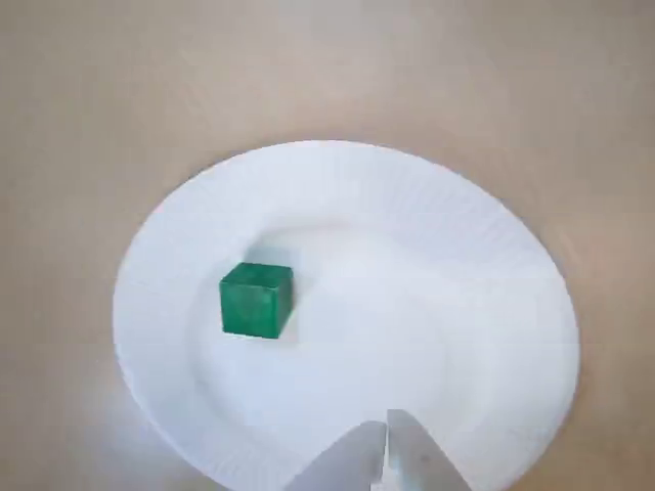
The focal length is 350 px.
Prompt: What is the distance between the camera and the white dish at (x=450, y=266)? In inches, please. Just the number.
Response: 5.2

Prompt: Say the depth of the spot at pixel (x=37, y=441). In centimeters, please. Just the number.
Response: 20.8

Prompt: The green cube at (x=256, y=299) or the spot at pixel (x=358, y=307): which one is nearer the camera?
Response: green cube at (x=256, y=299)

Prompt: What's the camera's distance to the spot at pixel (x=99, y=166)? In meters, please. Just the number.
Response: 0.137

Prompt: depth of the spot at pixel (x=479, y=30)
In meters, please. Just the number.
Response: 0.108

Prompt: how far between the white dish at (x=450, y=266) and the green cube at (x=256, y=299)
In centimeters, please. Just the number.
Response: 7.3

